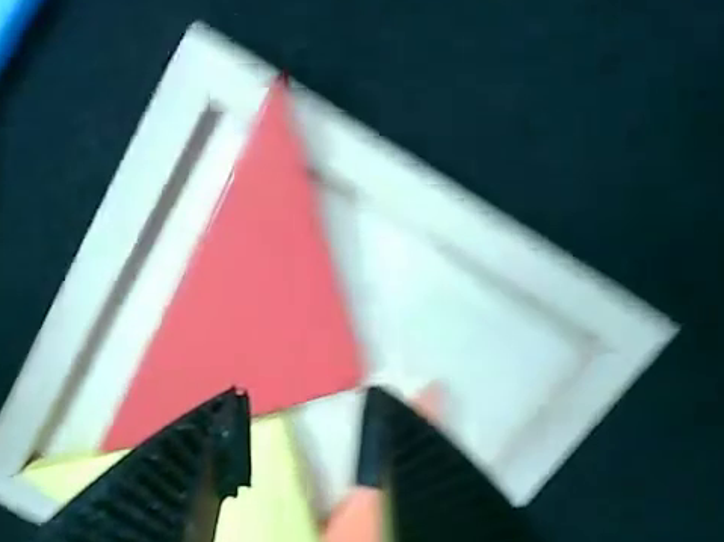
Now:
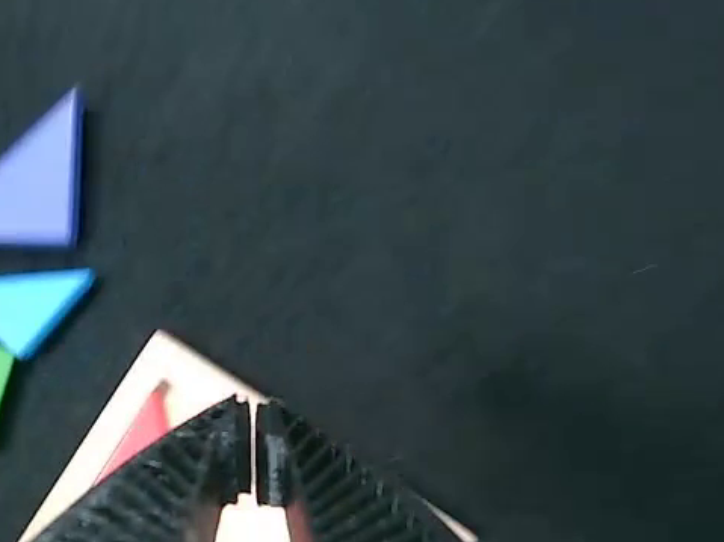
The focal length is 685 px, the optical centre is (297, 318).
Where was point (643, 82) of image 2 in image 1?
out of view
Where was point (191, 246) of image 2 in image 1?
out of view
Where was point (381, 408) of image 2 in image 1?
[551, 135]
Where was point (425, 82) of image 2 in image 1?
out of view
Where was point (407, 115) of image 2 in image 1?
out of view
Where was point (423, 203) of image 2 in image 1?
out of view
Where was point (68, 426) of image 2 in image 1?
[74, 187]
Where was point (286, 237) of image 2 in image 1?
out of view
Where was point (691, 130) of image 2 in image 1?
out of view
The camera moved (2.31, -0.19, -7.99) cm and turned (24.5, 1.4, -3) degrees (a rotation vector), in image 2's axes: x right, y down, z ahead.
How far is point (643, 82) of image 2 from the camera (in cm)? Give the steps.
Same point in image 1: out of view, so can't triangulate
Depth ≈ 24.1 cm
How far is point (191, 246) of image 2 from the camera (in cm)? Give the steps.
Same point in image 1: out of view, so can't triangulate
Depth ≈ 24.4 cm
